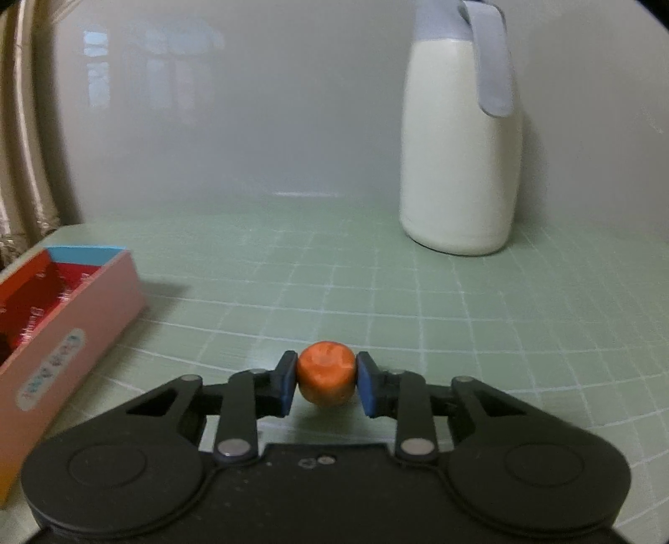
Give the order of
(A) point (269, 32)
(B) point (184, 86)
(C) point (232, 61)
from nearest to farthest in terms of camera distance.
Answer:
(A) point (269, 32)
(C) point (232, 61)
(B) point (184, 86)

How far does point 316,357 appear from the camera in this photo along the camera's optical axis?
0.128 m

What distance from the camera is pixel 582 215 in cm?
33.8

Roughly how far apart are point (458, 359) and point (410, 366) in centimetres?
3.3

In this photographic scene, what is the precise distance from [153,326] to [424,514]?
250 millimetres

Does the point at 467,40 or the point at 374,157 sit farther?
the point at 374,157

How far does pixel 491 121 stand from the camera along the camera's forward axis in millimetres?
211

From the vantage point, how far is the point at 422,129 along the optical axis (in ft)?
0.821

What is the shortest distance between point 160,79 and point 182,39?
2.98 inches

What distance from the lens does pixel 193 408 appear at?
0.076 metres

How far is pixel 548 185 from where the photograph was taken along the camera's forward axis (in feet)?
1.101

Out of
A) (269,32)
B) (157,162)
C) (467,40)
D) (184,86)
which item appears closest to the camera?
(467,40)

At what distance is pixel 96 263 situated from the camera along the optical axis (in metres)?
0.242

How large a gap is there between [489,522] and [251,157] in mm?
468

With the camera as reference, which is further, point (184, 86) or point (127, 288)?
point (184, 86)

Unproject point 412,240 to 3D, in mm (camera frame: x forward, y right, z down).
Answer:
(327, 93, -49)

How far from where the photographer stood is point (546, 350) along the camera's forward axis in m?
0.178

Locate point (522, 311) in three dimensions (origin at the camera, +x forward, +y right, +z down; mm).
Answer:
(217, 160, 21)

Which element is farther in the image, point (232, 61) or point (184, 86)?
point (184, 86)

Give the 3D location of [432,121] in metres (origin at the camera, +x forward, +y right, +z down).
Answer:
(0.237, 0.094, -0.145)

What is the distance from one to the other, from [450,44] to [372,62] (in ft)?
0.494

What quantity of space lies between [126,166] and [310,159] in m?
0.365

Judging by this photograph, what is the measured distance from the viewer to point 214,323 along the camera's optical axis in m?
0.230
